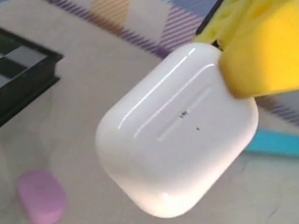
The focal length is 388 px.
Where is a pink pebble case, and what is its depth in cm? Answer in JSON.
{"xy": [43, 197], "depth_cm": 37.7}
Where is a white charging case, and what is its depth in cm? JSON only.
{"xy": [177, 129], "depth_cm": 12.3}
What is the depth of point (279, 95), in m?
0.738
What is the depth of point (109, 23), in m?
0.841
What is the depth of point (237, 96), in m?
0.134
